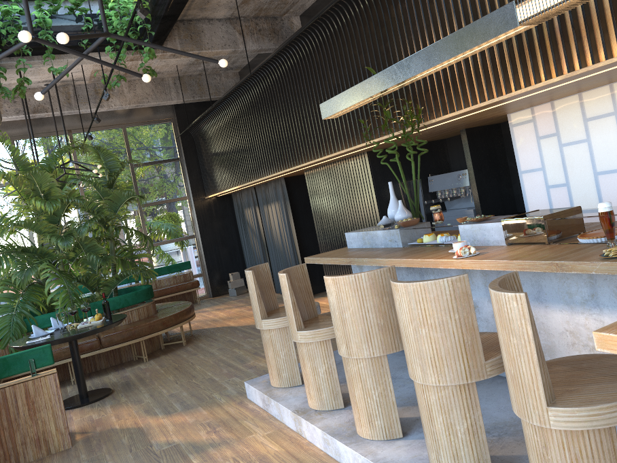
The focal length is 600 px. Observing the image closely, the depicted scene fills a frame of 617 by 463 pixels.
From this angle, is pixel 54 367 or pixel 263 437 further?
pixel 54 367

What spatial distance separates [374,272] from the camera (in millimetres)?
3400

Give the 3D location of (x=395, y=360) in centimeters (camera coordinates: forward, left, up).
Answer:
(499, -72, -106)

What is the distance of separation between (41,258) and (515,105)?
20.6 ft

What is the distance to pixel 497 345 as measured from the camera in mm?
2853

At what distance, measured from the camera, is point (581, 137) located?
494 cm

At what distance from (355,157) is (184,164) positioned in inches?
237

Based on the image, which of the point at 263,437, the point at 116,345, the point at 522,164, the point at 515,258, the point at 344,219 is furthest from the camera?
the point at 344,219

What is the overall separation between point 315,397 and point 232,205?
29.8 ft

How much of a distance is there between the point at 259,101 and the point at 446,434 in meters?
6.91

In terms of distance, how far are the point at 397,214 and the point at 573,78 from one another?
72.1 inches

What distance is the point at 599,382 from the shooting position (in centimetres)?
214

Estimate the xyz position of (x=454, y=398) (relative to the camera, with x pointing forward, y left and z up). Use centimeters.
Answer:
(273, -66, -76)

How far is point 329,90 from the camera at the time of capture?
681 centimetres

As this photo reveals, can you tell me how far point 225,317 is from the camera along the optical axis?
1002 cm

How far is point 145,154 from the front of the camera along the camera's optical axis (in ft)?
41.4

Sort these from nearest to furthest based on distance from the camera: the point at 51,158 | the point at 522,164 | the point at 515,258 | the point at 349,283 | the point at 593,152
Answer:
the point at 515,258, the point at 349,283, the point at 593,152, the point at 522,164, the point at 51,158

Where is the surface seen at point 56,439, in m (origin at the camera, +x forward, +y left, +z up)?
(5.19, 1.98, -1.64)

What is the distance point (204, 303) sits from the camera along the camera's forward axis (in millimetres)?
12191

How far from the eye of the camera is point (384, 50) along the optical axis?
5605 mm

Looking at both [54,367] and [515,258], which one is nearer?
[515,258]

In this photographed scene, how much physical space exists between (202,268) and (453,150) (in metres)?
6.84

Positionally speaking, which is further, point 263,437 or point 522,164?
point 522,164
